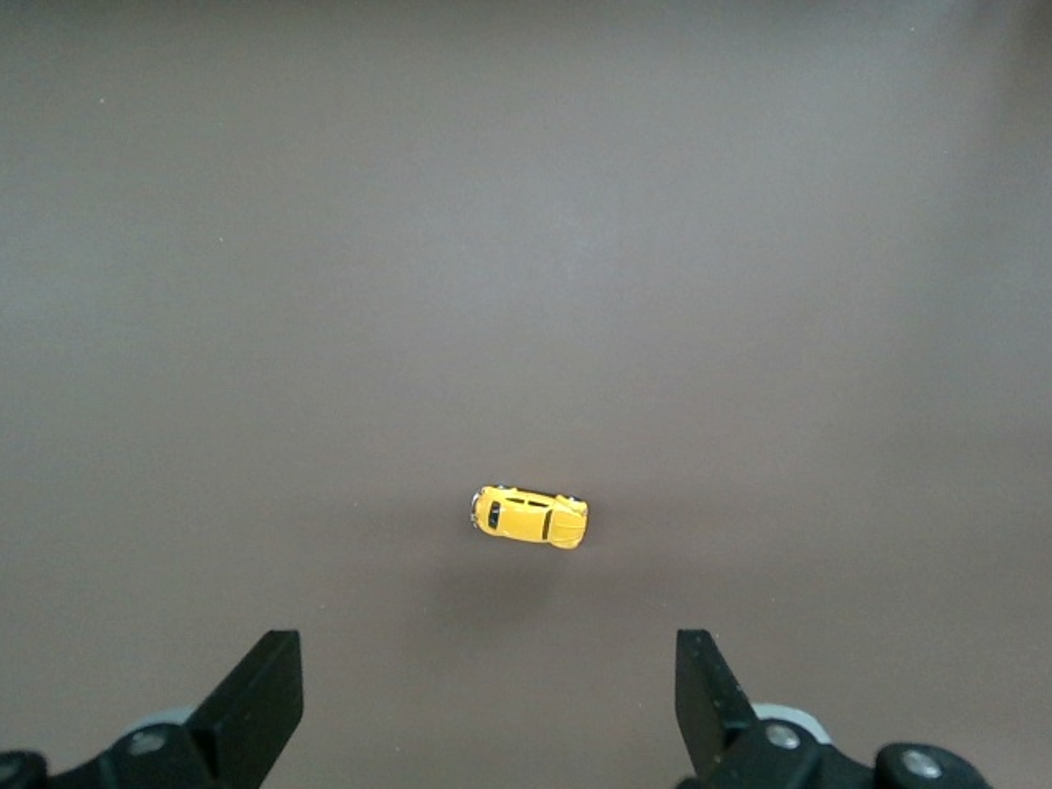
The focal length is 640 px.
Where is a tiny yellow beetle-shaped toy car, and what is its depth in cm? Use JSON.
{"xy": [530, 516], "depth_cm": 59.0}
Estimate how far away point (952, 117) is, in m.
0.58
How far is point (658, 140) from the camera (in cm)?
58.8
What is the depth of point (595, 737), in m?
0.64
